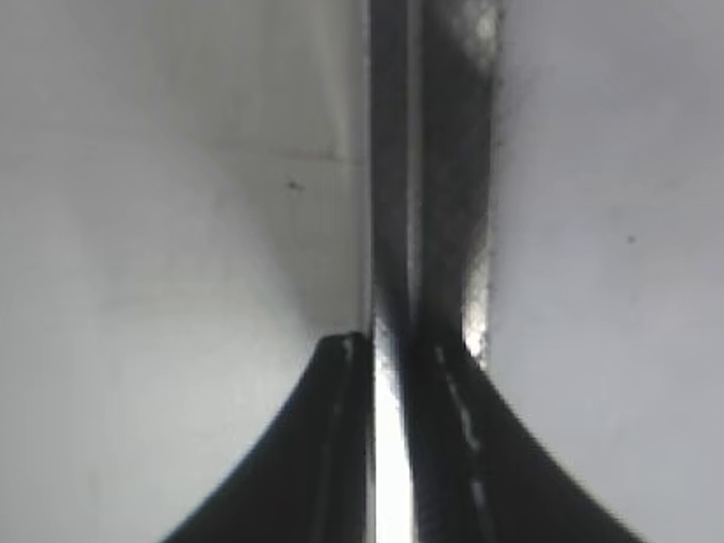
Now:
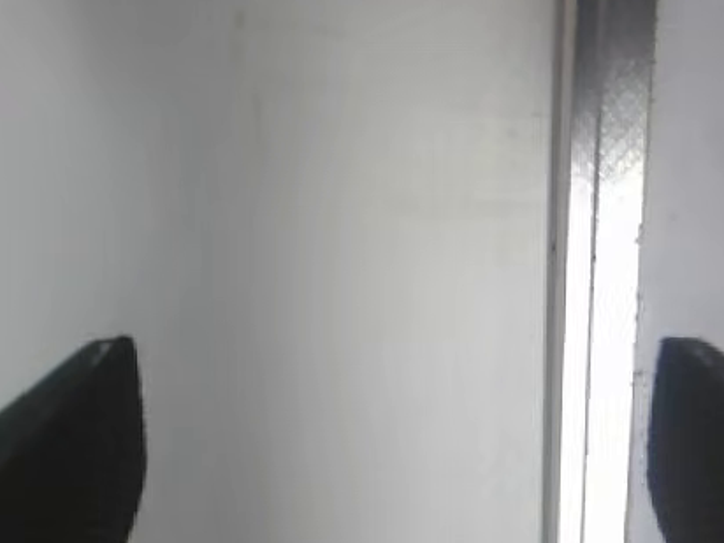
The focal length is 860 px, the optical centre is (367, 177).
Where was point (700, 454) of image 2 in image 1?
on the gripper
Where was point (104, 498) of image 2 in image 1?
on the gripper
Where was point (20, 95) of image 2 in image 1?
out of view
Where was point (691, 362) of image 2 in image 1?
on the gripper
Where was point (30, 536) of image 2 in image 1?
on the gripper
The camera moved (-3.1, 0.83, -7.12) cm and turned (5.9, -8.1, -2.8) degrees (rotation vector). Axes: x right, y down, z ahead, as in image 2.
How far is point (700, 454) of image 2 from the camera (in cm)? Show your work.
Same point in image 1: it moves with the camera, so can't triangulate
Depth ≈ 10.0 cm
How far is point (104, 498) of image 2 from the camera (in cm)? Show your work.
Same point in image 1: it moves with the camera, so can't triangulate
Depth ≈ 10.6 cm
